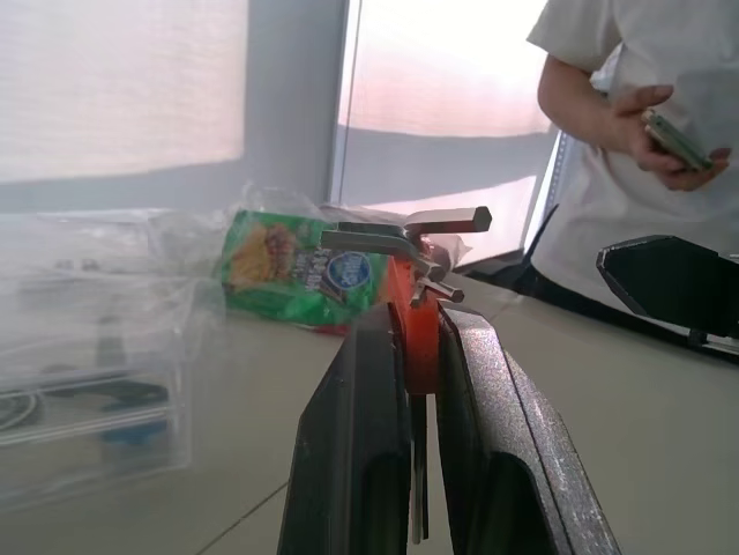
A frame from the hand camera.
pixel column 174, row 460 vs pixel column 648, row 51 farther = pixel column 648, row 51
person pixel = column 647, row 115
